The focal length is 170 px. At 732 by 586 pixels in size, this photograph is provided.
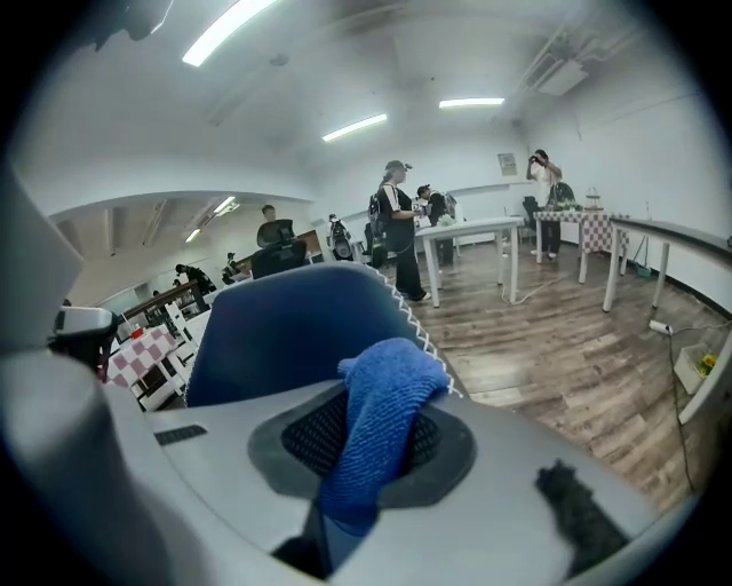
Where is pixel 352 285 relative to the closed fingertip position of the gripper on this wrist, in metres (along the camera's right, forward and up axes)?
(-0.007, 0.037, 0.061)

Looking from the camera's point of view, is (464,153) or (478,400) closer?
(478,400)

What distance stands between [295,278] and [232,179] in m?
3.377

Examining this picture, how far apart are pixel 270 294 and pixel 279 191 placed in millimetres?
4025

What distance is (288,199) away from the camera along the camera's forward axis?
3.454 meters

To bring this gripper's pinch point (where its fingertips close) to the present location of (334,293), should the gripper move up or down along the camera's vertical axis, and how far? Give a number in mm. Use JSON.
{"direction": "up", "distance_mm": 54}

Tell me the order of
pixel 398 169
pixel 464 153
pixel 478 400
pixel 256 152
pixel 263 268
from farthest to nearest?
pixel 464 153, pixel 256 152, pixel 398 169, pixel 263 268, pixel 478 400

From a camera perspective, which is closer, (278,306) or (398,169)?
(278,306)

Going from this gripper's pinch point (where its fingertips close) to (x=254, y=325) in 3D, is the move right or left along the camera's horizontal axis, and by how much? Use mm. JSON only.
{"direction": "left", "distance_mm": 123}

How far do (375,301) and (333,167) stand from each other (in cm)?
520.5

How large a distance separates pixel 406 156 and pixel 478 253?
291.0cm

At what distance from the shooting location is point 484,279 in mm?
2018

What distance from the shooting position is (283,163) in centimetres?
312.7

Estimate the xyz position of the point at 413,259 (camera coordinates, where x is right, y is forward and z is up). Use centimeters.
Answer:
(46.3, 176.5, 37.7)

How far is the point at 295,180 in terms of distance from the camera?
355.4 cm

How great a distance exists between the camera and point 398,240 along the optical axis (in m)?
1.645

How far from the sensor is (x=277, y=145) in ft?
9.210

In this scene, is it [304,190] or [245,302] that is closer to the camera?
[245,302]

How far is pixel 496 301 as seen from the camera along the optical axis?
58.58 inches

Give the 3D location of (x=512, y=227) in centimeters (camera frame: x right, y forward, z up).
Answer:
(118.9, 113.2, 56.3)

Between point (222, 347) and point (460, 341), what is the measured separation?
52.81 inches

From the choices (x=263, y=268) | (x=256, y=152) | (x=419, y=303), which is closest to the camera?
(x=263, y=268)

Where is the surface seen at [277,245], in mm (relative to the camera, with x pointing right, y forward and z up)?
(-666, 1133, 357)

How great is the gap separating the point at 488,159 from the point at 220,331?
5.429 meters

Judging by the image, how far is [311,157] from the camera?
372.9 centimetres

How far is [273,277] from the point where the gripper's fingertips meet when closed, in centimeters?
13.4

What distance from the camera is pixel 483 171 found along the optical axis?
3.236 m
